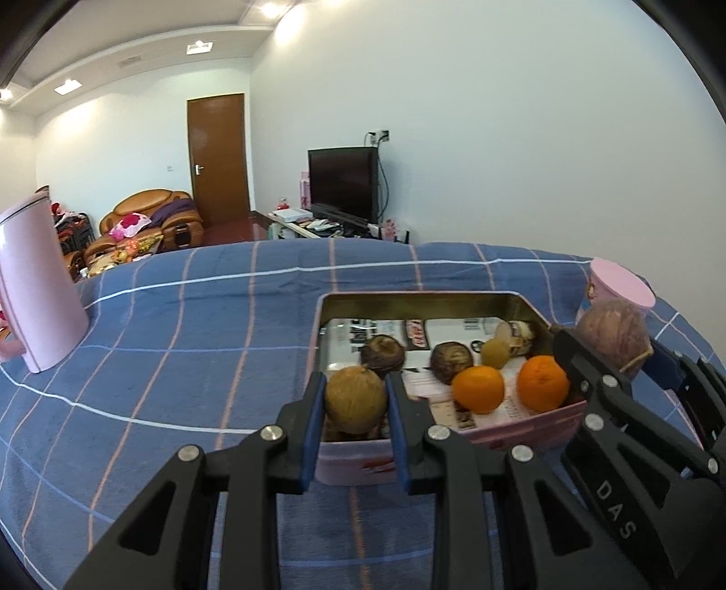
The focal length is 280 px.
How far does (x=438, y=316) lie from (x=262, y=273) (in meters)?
0.191

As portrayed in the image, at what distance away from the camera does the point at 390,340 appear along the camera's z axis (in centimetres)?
22.3

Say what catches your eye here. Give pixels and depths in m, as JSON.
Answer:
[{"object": "brown fruit", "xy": [355, 399], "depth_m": 0.106}]

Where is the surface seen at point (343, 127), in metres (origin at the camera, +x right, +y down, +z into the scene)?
(-0.080, -1.295, 1.659)

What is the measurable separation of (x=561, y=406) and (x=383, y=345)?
0.530 ft

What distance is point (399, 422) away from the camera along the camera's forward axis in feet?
0.287

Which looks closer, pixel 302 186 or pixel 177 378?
pixel 177 378

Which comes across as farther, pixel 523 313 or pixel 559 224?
pixel 559 224

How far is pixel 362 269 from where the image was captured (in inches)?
11.64

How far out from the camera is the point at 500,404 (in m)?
0.174

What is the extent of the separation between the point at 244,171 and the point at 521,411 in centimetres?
448.1

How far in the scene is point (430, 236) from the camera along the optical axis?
53.87 inches

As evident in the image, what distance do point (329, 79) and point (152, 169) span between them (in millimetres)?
2906

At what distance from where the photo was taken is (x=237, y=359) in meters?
0.236

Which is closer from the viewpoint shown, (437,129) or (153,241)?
(437,129)

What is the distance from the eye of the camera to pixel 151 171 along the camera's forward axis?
9.044 ft

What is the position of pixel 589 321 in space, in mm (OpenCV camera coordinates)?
(111, 5, 97)

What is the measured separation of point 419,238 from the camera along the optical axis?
1443 millimetres
